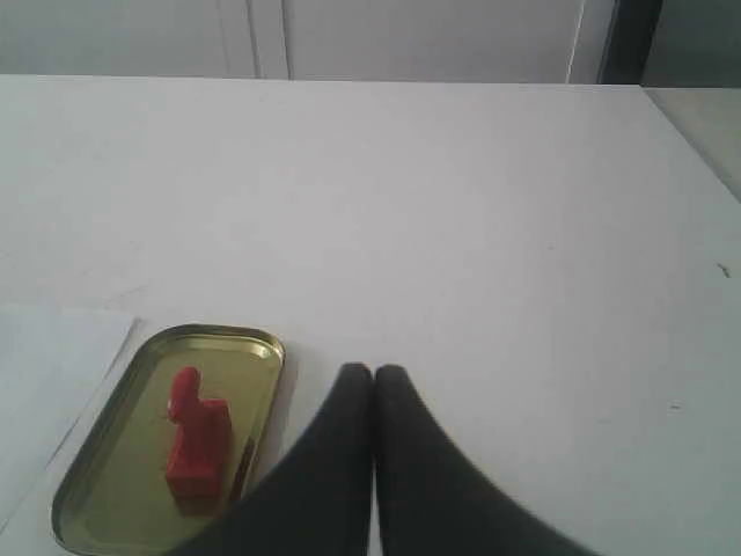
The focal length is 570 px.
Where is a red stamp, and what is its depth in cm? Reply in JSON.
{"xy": [196, 434], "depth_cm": 27.8}
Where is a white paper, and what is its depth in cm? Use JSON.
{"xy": [53, 371], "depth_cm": 33.7}
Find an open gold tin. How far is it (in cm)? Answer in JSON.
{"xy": [249, 346], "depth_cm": 34.9}
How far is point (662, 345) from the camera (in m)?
0.35
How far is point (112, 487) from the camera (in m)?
0.28
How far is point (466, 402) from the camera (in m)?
0.32
